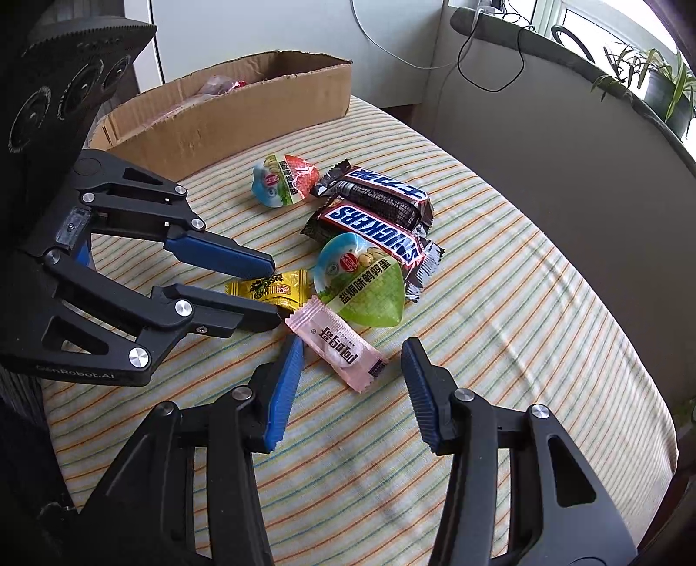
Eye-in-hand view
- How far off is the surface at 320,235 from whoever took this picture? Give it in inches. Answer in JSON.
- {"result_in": 5.9}
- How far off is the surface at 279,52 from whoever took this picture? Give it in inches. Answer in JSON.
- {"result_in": 10.6}
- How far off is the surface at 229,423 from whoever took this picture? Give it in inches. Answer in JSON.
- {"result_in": 2.4}
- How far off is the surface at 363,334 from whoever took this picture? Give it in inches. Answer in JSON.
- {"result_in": 5.2}
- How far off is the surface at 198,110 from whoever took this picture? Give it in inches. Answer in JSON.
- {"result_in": 5.7}
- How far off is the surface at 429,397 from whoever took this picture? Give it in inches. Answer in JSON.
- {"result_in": 3.0}
